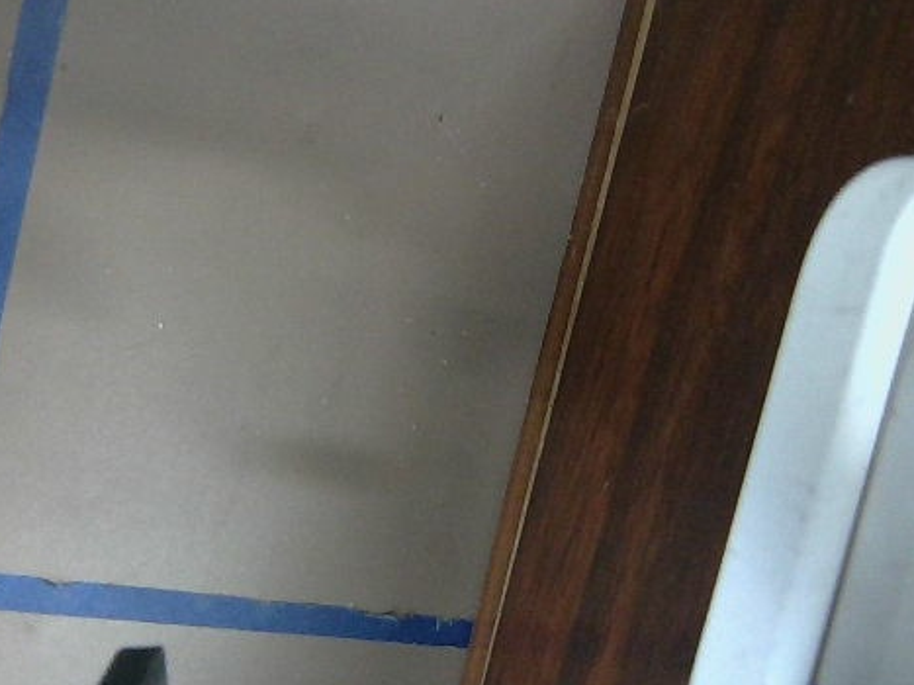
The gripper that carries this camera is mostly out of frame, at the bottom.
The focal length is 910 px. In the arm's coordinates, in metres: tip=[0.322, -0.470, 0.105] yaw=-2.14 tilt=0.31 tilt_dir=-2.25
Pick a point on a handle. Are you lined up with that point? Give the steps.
Handle: pixel (836, 505)
Spot straight below the gripper: (298, 488)
Offset right in the image ≈ 0.031 m
Offset up in the image ≈ 0.042 m
Image right, in the arm's axes = (cos(yaw), sin(yaw)) = (cos(-2.14), sin(-2.14)) = (-0.539, -0.842)
Image up, in the arm's axes = (-sin(yaw), cos(yaw)) = (0.842, -0.539)
Move = offset right × image right + offset up × image up = 0.031 × (-0.539, -0.842) + 0.042 × (0.842, -0.539) = (0.019, -0.049) m
New position = tip + move = (0.322, -0.470) + (0.019, -0.049) = (0.341, -0.519) m
Length of the move = √(0.019² + (-0.049)²) = 0.053 m
Lined up (within 0.02 m)? 0.053 ≥ 0.02, so no
